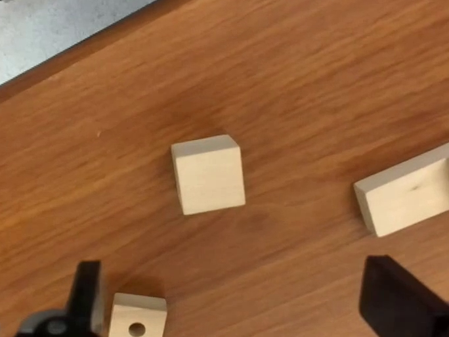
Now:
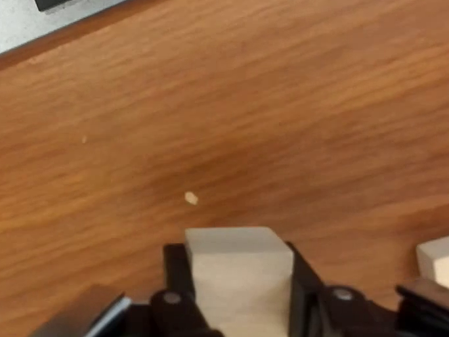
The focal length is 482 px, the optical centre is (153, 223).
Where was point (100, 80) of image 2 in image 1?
[106, 88]
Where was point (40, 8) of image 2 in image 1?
out of view
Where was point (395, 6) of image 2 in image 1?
[318, 10]
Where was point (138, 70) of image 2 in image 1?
[134, 77]
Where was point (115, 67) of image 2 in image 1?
[116, 76]
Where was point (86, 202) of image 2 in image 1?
[105, 181]
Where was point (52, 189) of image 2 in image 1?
[78, 175]
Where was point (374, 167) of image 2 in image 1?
[316, 129]
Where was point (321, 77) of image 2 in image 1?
[271, 67]
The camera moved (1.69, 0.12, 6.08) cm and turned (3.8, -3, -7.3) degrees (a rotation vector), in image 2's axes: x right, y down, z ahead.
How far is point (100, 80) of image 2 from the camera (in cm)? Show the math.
In image 1: (106, 88)
Lens distortion: small
Without the rotation = (106, 88) rotated by (-3.8, 3, 7.3) degrees = (147, 119)
Shift in x = 147 - 100 = 47 px
Pixels from centre = 147 - 153 = -6 px
Depth = (focal length * move right - pixels from centre * move ahead) / shift = (482 * 1.69 - (-6) * 6.08) / 47 = (814.58 - (-36.48)) / 47 = 851.06 / 47 = 18.1 cm
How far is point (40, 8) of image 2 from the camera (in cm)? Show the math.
In image 1: out of view, so can't triangulate
Depth ≈ 84.0 cm
